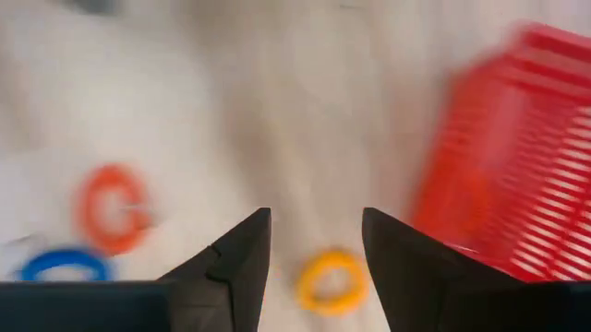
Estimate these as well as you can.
Seen from the wrist camera, the red basket at column 512, row 180 is offset from the fingertips by 15 cm to the right.
Along the tool axis, the red basket at column 512, row 180 sits beyond the tool tip by 10 cm.
